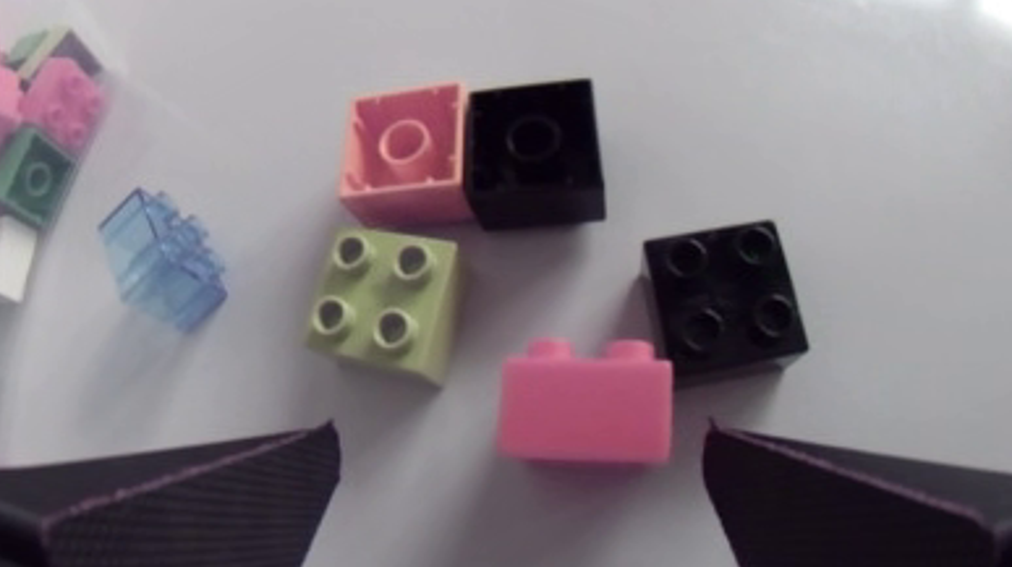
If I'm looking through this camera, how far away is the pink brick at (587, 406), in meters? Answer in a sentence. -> The camera is separated from the pink brick at (587, 406) by 0.107 m.
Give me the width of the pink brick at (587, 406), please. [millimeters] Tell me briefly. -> For the pink brick at (587, 406), the width is 19 mm.
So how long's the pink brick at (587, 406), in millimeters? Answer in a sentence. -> Judging from the image, the pink brick at (587, 406) is about 32 mm long.
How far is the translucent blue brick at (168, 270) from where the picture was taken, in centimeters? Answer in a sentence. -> From the lens, the translucent blue brick at (168, 270) is about 14.1 cm away.
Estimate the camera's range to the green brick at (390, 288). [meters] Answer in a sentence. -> The green brick at (390, 288) appears at a camera distance of 0.135 m.
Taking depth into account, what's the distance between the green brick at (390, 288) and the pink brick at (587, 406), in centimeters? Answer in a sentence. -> The 3D distance between the green brick at (390, 288) and the pink brick at (587, 406) comes to 5.5 cm.
